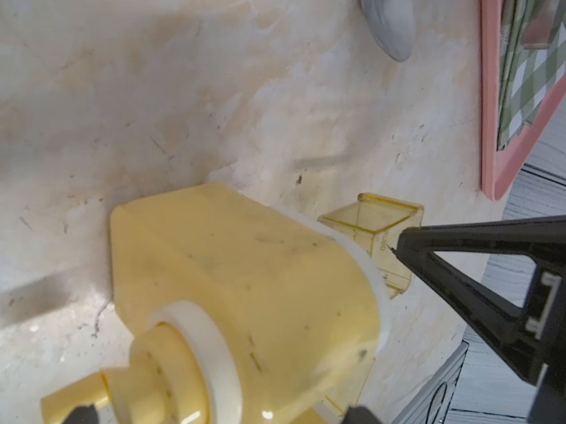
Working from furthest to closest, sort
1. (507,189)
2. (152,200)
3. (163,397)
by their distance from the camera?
1. (507,189)
2. (152,200)
3. (163,397)

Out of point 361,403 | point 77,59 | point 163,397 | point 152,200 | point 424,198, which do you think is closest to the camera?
point 163,397

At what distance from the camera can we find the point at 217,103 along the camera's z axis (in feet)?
0.68

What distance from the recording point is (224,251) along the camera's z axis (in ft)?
0.48

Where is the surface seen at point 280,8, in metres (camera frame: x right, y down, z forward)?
(-0.003, -0.109, 0.219)

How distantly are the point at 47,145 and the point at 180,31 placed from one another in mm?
81

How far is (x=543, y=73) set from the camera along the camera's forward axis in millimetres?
528

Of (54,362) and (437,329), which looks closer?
(54,362)

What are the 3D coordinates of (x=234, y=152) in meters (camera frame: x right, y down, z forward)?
(-0.030, -0.033, 0.227)

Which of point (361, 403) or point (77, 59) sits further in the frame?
point (361, 403)

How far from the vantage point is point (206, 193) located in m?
0.19

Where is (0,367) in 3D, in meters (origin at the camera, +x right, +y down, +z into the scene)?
(-0.132, 0.069, 0.160)

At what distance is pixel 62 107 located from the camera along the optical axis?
0.15 metres

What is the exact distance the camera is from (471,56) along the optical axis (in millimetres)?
415

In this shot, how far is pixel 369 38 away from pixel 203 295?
227mm

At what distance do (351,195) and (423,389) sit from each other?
0.45 metres

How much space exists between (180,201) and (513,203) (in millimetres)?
653

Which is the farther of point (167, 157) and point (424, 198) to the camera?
point (424, 198)

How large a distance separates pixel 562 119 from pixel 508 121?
17.0cm

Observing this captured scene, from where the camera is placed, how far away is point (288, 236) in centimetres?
16.4

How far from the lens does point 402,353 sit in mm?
556

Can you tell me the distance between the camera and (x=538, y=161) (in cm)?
65.5

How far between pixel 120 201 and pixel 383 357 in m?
0.42
